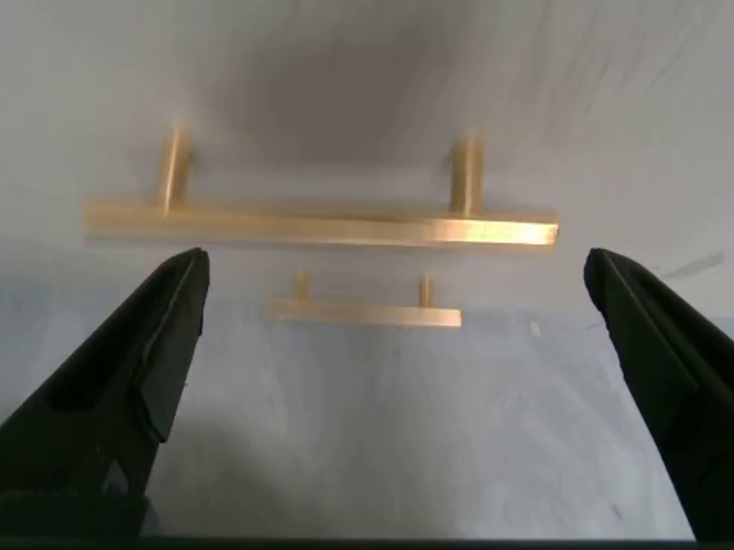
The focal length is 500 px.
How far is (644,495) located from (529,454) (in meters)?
0.110

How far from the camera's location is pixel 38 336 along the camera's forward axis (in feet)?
1.729

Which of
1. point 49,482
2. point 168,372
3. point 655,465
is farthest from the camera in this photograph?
point 655,465

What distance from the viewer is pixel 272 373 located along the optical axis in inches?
20.24

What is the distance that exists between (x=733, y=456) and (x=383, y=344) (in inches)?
17.25

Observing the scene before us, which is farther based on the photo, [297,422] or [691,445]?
[297,422]

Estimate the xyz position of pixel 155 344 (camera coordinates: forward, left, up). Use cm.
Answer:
(8.8, 3.8, -1.2)

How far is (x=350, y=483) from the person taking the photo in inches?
19.80

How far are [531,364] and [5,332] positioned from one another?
55.1 cm

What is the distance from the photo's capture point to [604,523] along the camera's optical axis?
1.543ft

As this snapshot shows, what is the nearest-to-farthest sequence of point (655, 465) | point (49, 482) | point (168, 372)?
1. point (49, 482)
2. point (168, 372)
3. point (655, 465)

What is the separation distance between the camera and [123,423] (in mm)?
78

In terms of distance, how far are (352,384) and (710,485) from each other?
0.441 metres

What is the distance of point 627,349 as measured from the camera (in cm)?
10.4

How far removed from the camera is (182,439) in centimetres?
52.2

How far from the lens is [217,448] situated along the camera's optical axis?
0.515m

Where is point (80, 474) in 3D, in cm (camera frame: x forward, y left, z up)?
(6.5, 3.8, -2.6)

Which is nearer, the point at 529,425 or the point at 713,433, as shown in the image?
the point at 713,433

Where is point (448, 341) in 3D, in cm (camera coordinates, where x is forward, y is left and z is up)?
(50.3, -8.2, -6.7)

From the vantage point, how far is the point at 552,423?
0.486m

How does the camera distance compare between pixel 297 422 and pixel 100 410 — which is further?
pixel 297 422

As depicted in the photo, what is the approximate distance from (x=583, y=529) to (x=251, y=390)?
0.348 metres

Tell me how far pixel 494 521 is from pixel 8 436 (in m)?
0.499
